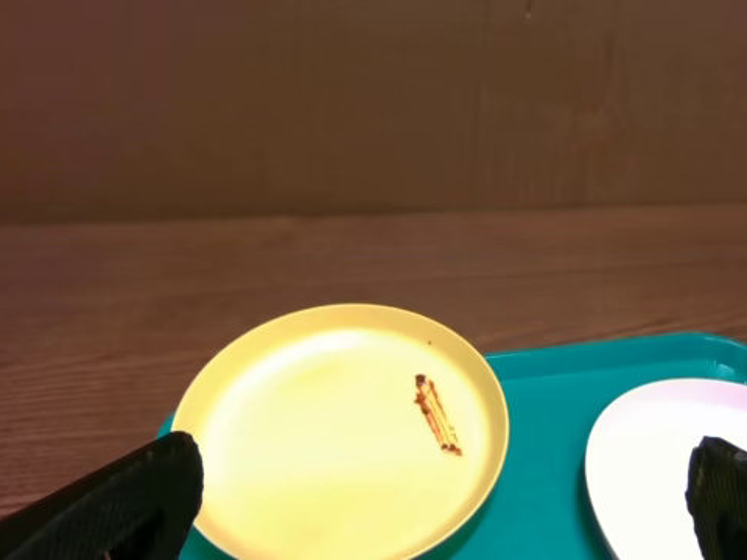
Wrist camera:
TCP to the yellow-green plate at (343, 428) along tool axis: 6.3 inches.
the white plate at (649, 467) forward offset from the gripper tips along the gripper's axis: 5.7 inches.
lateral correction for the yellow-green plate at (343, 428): Left.
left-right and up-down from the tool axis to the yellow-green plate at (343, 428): Left by 2.4 inches, down by 5.5 inches.
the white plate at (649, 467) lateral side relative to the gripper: Right.
